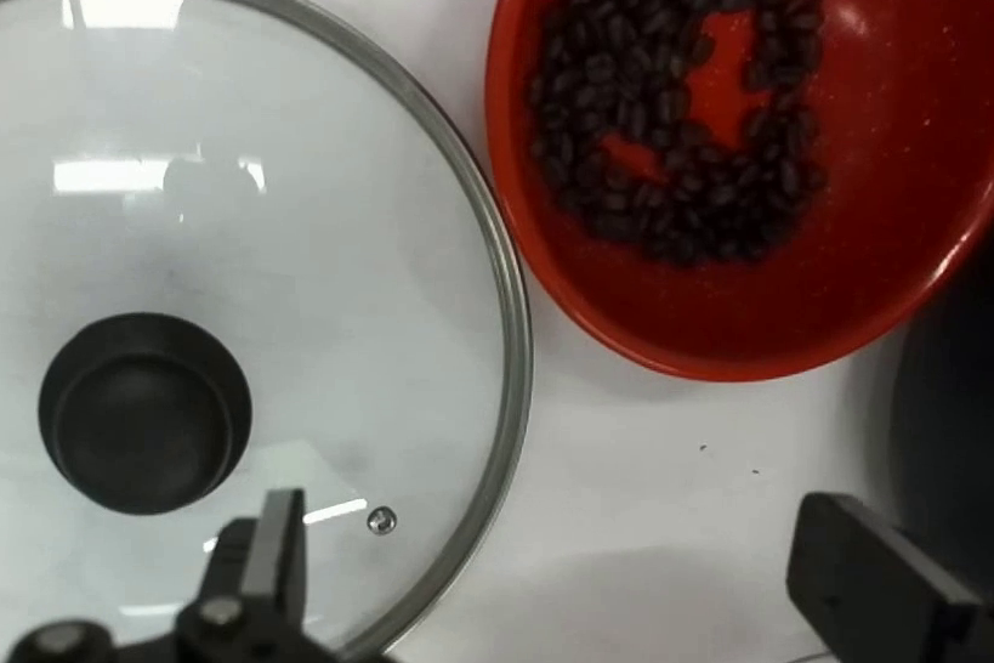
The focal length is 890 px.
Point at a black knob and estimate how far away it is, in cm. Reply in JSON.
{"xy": [142, 400], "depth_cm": 23.0}
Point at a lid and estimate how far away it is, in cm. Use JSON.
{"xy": [115, 282], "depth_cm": 27.0}
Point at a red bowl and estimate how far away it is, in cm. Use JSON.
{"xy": [925, 88], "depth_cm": 27.0}
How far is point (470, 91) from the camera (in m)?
0.28
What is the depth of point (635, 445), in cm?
32.0
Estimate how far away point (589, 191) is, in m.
0.28
